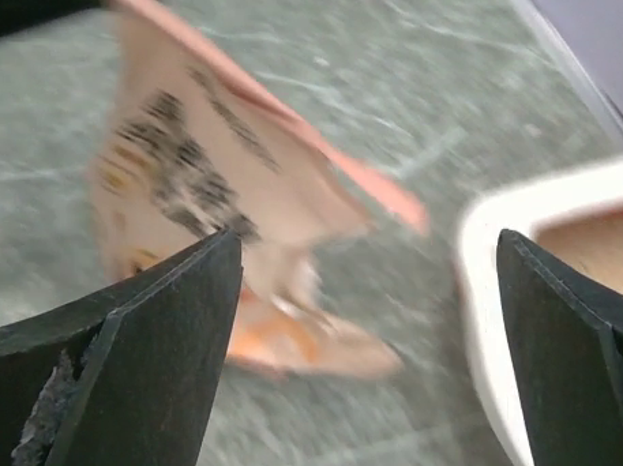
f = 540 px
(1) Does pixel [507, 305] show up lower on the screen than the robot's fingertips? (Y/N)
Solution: Y.
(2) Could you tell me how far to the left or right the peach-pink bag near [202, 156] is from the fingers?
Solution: Left: 0.100 metres.
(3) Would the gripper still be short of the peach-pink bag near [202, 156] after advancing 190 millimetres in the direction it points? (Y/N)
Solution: N.
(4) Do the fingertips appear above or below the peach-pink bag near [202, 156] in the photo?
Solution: Below.
